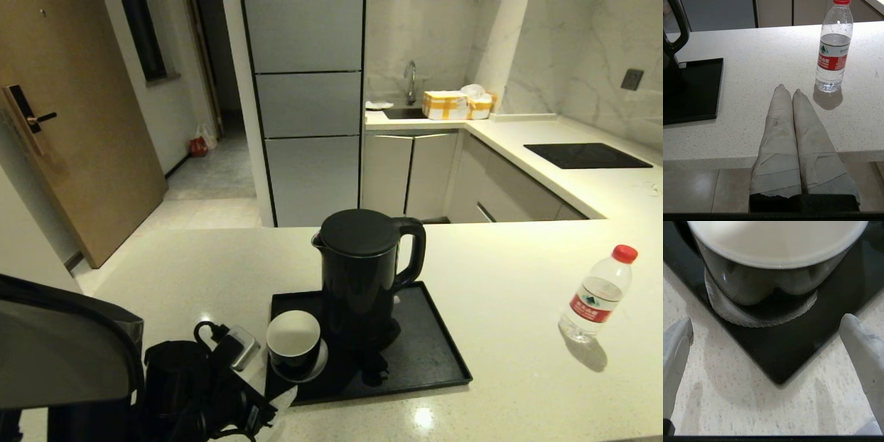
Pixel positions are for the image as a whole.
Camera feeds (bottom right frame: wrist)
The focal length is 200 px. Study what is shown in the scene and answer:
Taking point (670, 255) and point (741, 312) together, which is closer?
point (741, 312)

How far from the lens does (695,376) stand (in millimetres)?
163

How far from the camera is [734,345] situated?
17.5 cm

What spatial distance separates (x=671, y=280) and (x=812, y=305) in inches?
5.59

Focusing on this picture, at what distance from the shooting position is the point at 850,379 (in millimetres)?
174

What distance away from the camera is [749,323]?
16.5cm

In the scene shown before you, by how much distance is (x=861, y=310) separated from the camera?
0.640ft

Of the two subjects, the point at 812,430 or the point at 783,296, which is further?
the point at 812,430

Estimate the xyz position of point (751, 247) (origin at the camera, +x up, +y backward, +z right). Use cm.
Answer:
(3.6, -8.6, -1.0)

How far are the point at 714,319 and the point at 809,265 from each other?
118 millimetres

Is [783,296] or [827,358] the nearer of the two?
[783,296]

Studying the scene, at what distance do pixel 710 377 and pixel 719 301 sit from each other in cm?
6.6

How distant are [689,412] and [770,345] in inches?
3.41

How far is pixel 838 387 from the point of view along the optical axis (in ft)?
0.560

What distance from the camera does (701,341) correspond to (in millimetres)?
174

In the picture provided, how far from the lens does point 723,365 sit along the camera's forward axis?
168 millimetres

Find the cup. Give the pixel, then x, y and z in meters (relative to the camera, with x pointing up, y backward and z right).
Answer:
[766, 279], at (0.024, -0.095, -0.004)

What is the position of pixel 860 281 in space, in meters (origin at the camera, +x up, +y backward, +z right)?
(0.047, -0.200, 0.081)
